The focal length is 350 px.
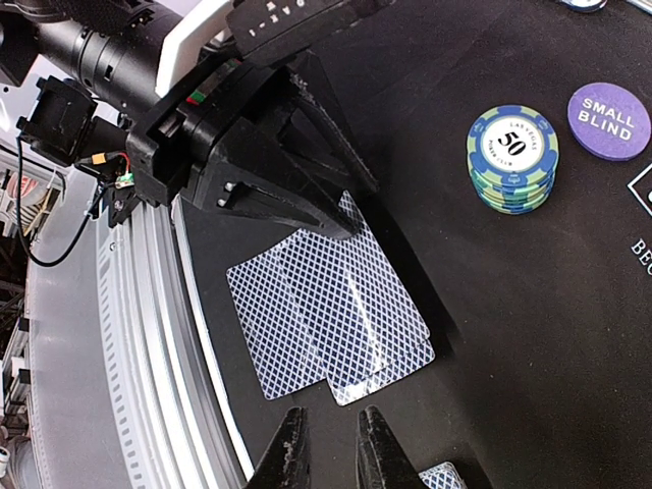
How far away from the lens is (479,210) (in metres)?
0.15

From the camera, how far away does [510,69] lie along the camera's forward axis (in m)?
0.16

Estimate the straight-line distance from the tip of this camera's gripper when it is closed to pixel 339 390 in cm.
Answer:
7.3

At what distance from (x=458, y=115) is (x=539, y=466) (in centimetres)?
17.9

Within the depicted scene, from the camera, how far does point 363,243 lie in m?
0.18

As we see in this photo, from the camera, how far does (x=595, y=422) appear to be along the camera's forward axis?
10.1 cm

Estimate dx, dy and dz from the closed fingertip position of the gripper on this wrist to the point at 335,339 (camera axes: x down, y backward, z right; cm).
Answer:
(-0.4, -7.6, 0.3)

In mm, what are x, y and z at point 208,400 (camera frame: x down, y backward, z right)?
(108, -211, -82)

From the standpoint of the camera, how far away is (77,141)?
0.31 meters

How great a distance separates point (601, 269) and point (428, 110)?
0.13 m

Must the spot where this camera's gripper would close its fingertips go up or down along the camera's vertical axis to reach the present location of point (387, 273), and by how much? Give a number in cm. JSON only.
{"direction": "up", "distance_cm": 3.7}

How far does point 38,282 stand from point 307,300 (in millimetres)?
660

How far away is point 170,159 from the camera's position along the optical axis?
12.6 cm

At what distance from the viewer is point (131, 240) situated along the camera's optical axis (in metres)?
0.32

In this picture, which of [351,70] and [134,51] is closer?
[134,51]

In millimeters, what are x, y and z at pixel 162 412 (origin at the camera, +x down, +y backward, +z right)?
(134, -231, -131)

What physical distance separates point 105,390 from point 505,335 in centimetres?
35.9

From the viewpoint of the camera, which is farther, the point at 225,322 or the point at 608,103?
the point at 225,322

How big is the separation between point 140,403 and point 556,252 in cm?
31.6

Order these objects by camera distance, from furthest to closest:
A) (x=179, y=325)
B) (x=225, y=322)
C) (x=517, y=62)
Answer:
(x=179, y=325) > (x=225, y=322) > (x=517, y=62)

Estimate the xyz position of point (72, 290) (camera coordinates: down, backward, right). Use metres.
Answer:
(0.067, -0.387, -0.352)

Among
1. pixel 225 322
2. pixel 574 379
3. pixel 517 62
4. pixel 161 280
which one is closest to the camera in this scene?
pixel 574 379

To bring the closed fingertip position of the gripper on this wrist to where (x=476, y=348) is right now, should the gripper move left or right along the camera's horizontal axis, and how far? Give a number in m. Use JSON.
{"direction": "right", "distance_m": 0.064}

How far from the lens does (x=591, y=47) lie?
13.9cm

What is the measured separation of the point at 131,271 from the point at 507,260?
1.044 feet

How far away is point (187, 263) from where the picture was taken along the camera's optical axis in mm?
253

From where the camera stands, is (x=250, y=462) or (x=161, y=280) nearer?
(x=250, y=462)
